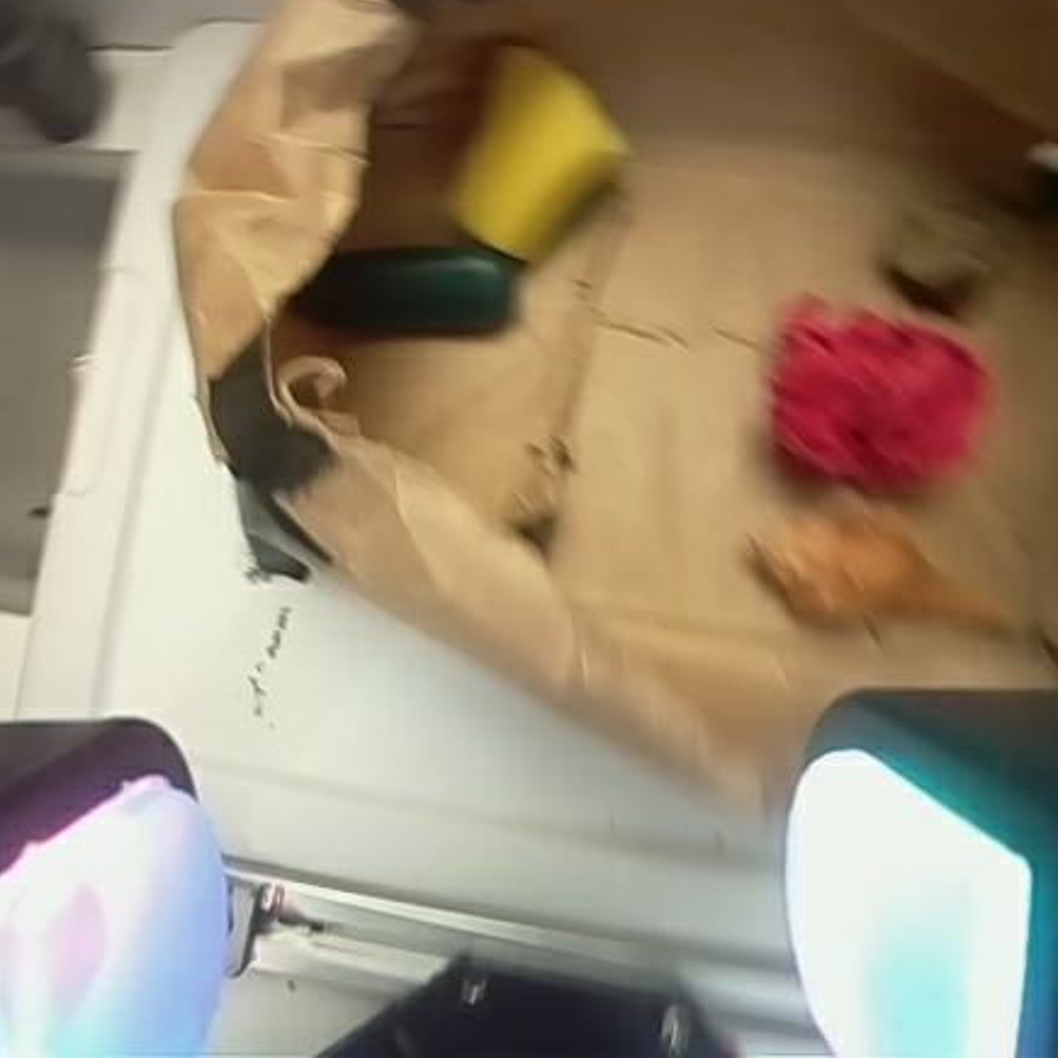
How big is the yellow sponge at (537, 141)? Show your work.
Physical size: about 5.4 cm
Endpoints: (475, 235), (578, 81)
Size in the image = sqrt((578 - 475)^2 + (235 - 81)^2) = 185 px
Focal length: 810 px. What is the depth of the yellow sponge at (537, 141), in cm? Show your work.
Distance from the camera = focal length * physical size / size in the image = 810 * 5.4 / 185 = 23.6 cm
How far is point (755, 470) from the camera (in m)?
0.26
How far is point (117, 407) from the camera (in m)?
0.29
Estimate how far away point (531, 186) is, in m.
0.24
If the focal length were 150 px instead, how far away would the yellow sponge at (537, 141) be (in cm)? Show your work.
Distance from the camera = focal length * physical size / size in the image = 150 * 5.4 / 185 = 4.4 cm
